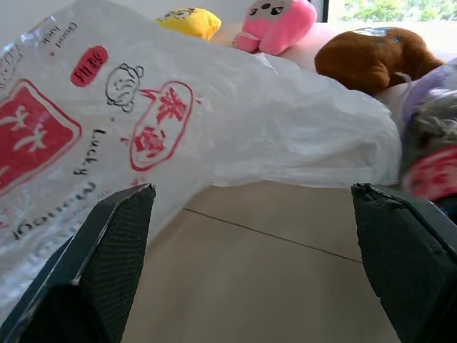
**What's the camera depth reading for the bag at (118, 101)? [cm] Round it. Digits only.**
17

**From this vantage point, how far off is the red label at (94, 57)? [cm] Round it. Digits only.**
17

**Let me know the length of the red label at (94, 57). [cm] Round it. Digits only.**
3

